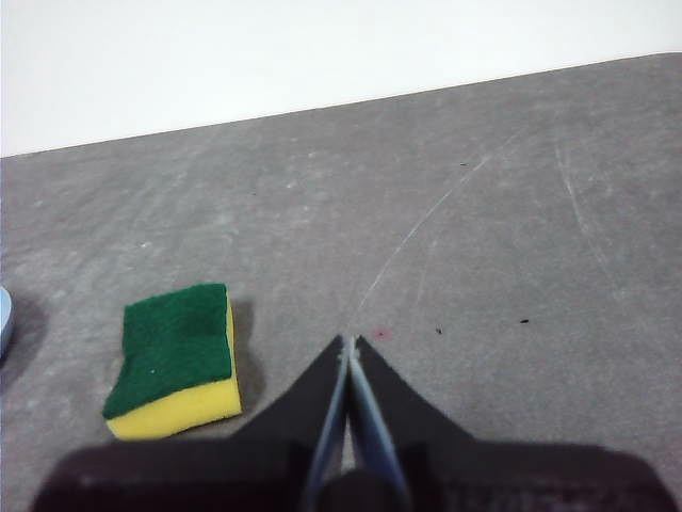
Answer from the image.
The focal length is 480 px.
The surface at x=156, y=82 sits 28.8 in from the camera.
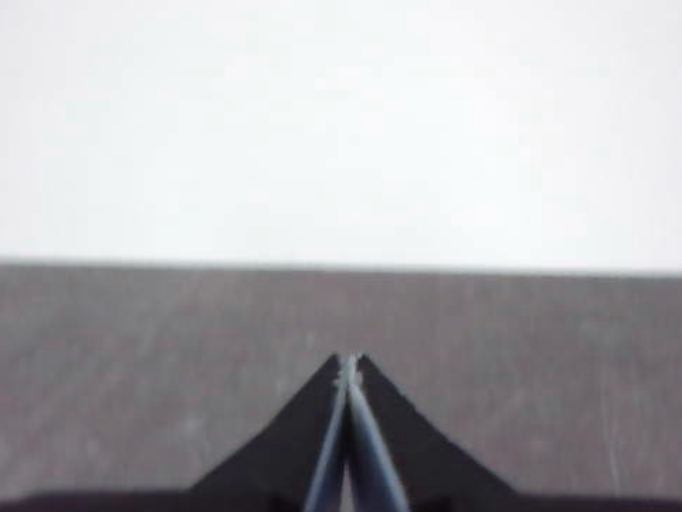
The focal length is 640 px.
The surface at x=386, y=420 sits 3.9 in from the camera.
